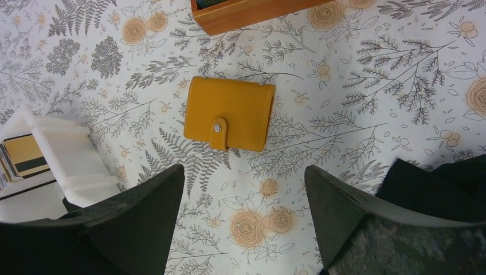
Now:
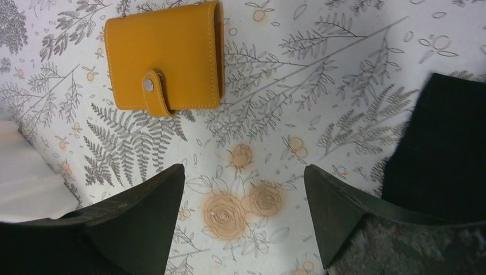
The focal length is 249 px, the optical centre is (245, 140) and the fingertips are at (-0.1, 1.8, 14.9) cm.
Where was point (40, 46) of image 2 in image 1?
[128, 78]
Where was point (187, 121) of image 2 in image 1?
[234, 156]
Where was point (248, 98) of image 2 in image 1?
[282, 149]
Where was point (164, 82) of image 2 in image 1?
[228, 128]
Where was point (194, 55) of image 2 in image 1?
[253, 115]
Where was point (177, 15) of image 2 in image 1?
[244, 87]
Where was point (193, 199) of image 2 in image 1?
[226, 212]
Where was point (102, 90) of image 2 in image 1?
[171, 121]
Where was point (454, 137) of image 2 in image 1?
[405, 198]
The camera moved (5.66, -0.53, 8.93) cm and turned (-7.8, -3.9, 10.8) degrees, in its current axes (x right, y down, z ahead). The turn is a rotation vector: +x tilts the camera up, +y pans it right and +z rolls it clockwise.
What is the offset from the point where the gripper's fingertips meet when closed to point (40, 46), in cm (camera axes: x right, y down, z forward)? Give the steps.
Same point in image 1: (128, 78)
Lens distortion: small
Corrected for the turn = (128, 78) rotated by (7.8, 3.9, -10.8) degrees = (131, 65)
Parallax in x = 131 − 40 = 91 px
Pixels from centre = 131 − 245 = -114 px
Depth = (focal length × move right − pixels from centre × move ahead) / parallax = (249 × 5.66 − (-114) × 8.93) / 91 = (1409.34 − (-1018.02)) / 91 = 2427.36 / 91 = 26.7 cm
Right of the camera ≈ -22.3 cm
Down from the camera ≈ -10.3 cm
From the fingertips = (right, down, depth) − fingertips = (-22.3, -10.3, 26.7) − (-0.1, 1.8, 14.9) = (-22.2, -12.1, 11.8) cm
Is that point where the fingertips would close? no
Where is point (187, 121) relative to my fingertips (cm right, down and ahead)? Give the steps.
Same point in image 1: (234, 156)
Lens distortion: small
Corrected for the turn = (234, 156) rotated by (7.8, 3.9, -10.8) degrees = (251, 122)
Parallax in x = 251 − 187 = 64 px
Pixels from centre = 251 − 245 = 6 px
Depth = (focal length × move right − pixels from centre × move ahead) / parallax = (249 × 5.66 − 6 × 8.93) / 64 = (1409.34 − 53.58) / 64 = 1355.76 / 64 = 21.2 cm
Right of the camera = (x − centre x) × depth / focal length = (187 − 245) × 21.2 / 249 = -4.9 cm
Down from the camera = (y − centre y) × depth / focal length = (121 − 140) × 21.2 / 249 = -1.6 cm
From the fingertips = (right, down, depth) − fingertips = (-4.9, -1.6, 21.2) − (-0.1, 1.8, 14.9) = (-4.8, -3.4, 6.3) cm
Is that point where the fingertips would close? no
